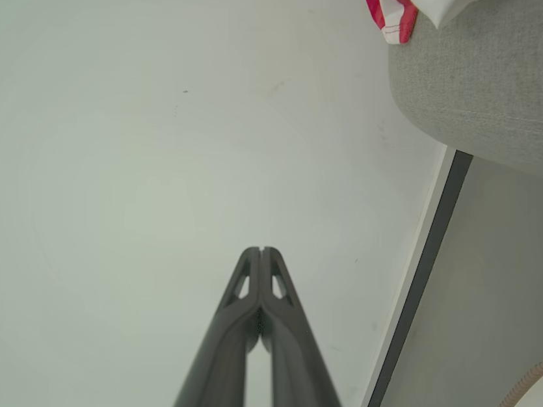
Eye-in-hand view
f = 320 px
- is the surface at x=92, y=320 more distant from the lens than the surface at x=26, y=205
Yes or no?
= Yes.
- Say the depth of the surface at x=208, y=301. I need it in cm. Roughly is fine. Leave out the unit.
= 75
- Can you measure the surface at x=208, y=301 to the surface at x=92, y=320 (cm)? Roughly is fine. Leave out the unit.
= 30
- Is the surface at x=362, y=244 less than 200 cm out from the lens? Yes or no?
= Yes.
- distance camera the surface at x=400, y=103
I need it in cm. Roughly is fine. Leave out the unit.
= 38
